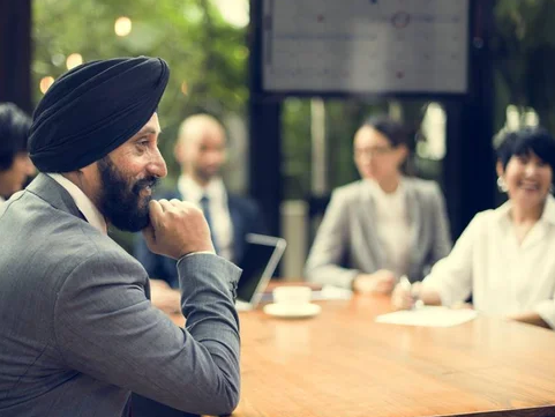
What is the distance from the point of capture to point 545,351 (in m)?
2.41

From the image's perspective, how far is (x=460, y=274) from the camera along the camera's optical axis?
3.36 metres

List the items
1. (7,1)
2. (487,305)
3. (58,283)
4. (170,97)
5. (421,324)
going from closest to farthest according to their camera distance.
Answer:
1. (58,283)
2. (421,324)
3. (487,305)
4. (7,1)
5. (170,97)

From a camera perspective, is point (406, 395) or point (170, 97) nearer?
point (406, 395)

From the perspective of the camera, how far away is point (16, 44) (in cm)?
418

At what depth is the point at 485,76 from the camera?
4.71 m

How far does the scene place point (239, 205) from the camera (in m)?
4.43

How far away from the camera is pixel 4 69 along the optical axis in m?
4.16

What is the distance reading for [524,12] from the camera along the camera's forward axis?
459cm

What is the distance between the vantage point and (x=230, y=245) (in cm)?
438

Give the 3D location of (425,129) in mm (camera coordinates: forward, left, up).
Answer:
(4928, -827, 440)

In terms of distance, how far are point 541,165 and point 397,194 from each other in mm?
1213

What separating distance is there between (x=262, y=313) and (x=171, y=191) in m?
1.48

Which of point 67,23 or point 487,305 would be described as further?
point 67,23

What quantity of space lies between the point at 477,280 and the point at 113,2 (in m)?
2.55

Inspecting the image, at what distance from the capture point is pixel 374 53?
14.2 feet

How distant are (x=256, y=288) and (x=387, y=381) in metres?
1.19

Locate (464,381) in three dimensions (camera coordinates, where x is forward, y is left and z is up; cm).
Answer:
(206, -44, -41)

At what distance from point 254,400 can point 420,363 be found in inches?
21.4

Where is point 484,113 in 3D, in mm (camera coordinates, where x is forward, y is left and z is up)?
(4772, -1118, 513)

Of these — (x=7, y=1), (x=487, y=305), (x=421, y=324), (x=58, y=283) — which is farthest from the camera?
(x=7, y=1)

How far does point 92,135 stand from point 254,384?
0.73 metres

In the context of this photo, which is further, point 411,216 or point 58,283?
point 411,216
